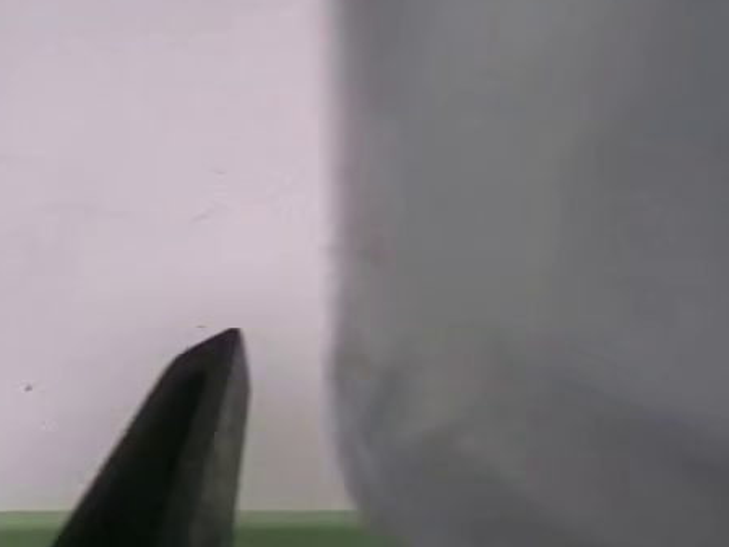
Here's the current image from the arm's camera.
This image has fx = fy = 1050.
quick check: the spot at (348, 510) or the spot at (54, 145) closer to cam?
the spot at (348, 510)
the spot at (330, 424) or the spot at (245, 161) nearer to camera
the spot at (330, 424)
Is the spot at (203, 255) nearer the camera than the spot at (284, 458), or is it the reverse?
the spot at (284, 458)
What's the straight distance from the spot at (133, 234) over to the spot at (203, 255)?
~1.6 cm
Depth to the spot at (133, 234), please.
~21.2 cm
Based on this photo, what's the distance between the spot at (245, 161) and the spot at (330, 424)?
~6.8 cm
